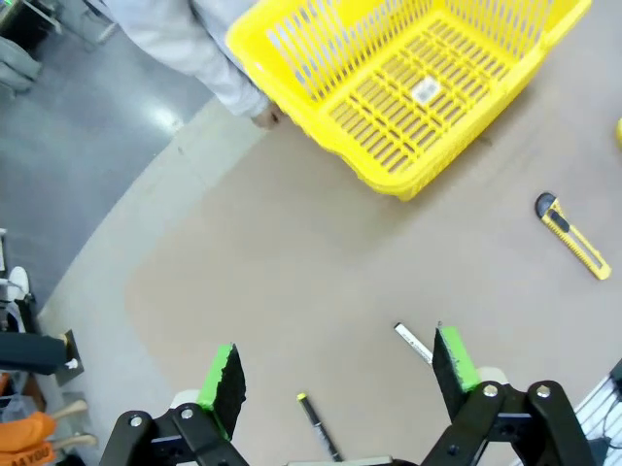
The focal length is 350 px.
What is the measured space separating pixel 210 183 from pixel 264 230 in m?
1.20

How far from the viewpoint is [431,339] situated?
0.41m

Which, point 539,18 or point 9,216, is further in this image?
point 9,216

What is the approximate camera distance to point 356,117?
18.66 inches

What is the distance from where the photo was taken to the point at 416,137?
1.457 ft

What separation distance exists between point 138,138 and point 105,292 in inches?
35.67

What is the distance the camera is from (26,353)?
1387 mm

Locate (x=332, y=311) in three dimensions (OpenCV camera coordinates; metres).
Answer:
(0.030, 0.096, 0.451)

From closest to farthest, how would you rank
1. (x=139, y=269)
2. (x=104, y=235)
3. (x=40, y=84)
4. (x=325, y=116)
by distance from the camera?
(x=325, y=116) < (x=139, y=269) < (x=104, y=235) < (x=40, y=84)

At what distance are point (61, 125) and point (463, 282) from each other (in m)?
2.95

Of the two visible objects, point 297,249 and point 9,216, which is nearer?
point 297,249

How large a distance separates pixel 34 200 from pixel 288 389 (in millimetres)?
2800

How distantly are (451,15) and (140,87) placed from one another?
2077mm

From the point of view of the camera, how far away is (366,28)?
1.379 feet

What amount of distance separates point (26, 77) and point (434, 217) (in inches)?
157.17

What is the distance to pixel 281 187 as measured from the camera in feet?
1.64

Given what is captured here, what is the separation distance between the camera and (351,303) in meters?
0.45

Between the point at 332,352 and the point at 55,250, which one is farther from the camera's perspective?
the point at 55,250

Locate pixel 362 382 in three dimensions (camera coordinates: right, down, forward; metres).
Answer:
(0.067, 0.188, 0.425)

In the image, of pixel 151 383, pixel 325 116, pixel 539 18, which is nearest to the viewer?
pixel 539 18

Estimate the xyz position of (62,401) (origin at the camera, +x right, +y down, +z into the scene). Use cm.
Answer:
(-161.5, 107.4, 171.3)

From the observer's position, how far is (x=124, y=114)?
1937mm

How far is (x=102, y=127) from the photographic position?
199.2 centimetres
